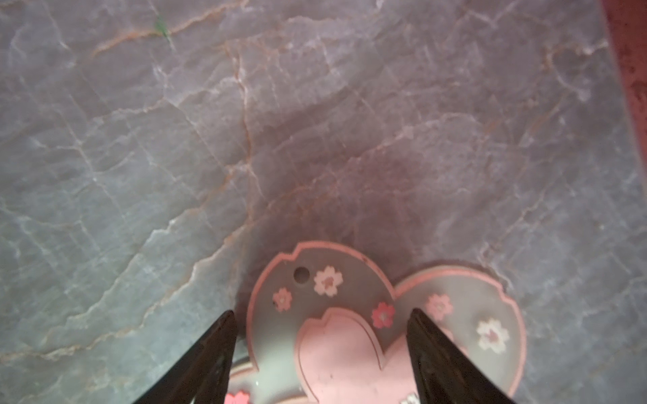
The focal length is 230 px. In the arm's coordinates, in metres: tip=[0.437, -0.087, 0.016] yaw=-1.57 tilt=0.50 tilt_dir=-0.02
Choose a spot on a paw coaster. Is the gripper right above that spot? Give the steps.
Paw coaster: at (329, 313)
Where the gripper would land: (316, 320)
Offset right in the picture ~ 0.005 m
Offset up in the picture ~ 0.002 m
Picture right, in the arm's axes = (cos(yaw), sin(yaw)) = (cos(-1.57), sin(-1.57)) = (0.001, -1.000)
Picture up, in the arm's axes = (-sin(yaw), cos(yaw)) = (1.000, 0.001)
Move = offset right * picture right + offset up * picture up = 0.005 * (0.001, -1.000) + 0.002 * (1.000, 0.001) = (0.002, -0.005) m
Target = tip + move = (0.437, -0.087) + (0.002, -0.005) = (0.439, -0.092) m
Length of the move = sqrt(0.002**2 + (-0.005)**2) = 0.005 m
Lined up (within 0.02 m)? 0.005 < 0.02, so yes
